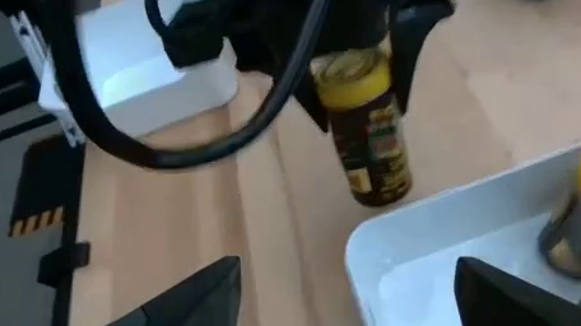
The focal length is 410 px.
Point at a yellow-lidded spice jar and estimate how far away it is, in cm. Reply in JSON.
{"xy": [353, 78], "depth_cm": 23.3}
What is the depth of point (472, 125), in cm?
36.4
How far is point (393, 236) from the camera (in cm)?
27.8
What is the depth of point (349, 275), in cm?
24.7
